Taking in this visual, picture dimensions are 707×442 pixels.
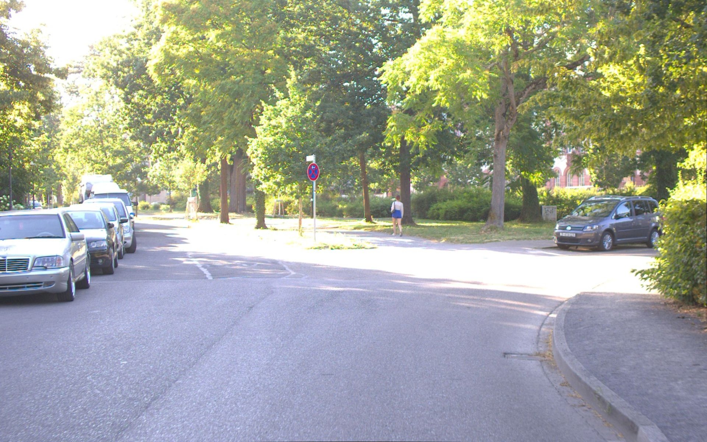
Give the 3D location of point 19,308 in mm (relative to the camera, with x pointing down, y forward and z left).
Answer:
(1347, 18619, 4897)

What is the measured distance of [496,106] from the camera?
46330mm

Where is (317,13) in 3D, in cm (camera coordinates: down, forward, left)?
(-946, 5918, 157)

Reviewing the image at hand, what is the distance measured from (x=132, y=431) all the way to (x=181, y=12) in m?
53.7

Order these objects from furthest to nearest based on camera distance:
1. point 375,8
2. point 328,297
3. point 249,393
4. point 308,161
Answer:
point 375,8 > point 308,161 > point 328,297 > point 249,393

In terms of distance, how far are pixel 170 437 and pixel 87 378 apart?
3.01 m

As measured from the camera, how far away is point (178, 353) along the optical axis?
1247cm

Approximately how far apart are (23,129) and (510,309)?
26683 millimetres

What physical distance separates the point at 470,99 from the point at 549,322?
31.9m

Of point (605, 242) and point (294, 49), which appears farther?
point (294, 49)

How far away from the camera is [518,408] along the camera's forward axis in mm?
9775

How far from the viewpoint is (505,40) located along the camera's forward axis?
41.0 m

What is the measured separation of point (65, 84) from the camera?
41530mm

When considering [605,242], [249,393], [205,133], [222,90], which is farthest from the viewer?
[205,133]

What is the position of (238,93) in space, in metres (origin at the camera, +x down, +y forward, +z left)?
(-5.71, 58.81, 5.25)

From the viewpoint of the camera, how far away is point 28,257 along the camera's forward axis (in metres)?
18.6

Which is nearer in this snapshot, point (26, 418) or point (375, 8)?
point (26, 418)

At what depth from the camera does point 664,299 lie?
18429 millimetres

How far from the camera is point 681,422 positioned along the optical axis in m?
8.47

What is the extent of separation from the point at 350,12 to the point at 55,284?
42.6 meters

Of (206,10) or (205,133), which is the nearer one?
(206,10)

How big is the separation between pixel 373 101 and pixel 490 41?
49.7 ft

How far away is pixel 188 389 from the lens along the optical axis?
1007 centimetres
